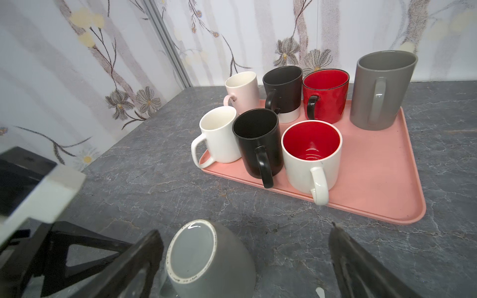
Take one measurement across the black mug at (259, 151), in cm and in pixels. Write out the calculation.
True size ≈ 13.5 cm
Edge pixels: (253, 109), (264, 186)
Size in pixels = √((264 - 253)² + (186 - 109)²) = 78 px
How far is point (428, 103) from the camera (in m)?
0.35
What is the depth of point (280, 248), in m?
0.23
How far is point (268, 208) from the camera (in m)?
0.28
